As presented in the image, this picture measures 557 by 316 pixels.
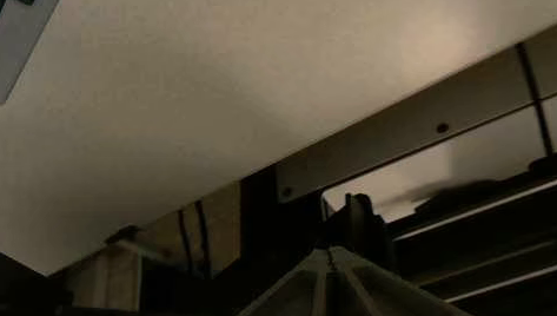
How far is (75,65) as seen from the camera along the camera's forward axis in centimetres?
25.1

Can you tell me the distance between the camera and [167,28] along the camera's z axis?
23.8 centimetres

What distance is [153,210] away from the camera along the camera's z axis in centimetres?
33.5

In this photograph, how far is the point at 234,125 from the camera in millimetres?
283

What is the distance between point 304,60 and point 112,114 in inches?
4.17

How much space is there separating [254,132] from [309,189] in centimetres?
16.3

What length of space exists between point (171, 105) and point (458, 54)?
14.9 centimetres

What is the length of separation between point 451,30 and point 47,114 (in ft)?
0.688

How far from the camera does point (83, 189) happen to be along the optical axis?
318 millimetres

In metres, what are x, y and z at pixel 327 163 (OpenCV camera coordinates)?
(0.043, 0.005, 0.436)

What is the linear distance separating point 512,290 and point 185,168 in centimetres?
20.4

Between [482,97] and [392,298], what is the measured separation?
32.5cm

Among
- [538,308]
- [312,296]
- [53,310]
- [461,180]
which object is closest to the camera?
[312,296]

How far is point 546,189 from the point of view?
0.998 feet

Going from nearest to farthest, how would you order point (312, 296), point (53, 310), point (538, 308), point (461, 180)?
point (312, 296)
point (53, 310)
point (538, 308)
point (461, 180)

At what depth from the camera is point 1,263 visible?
19.3 centimetres

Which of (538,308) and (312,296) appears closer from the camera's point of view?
(312,296)

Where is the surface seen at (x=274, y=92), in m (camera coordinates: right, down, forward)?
(-0.002, -0.034, 0.267)

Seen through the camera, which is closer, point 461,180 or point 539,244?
point 539,244

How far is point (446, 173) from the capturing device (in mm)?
432

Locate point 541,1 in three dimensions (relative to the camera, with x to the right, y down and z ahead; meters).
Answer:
(0.121, -0.072, 0.233)

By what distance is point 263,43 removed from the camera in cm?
24.5

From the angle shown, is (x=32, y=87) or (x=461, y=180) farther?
(x=461, y=180)
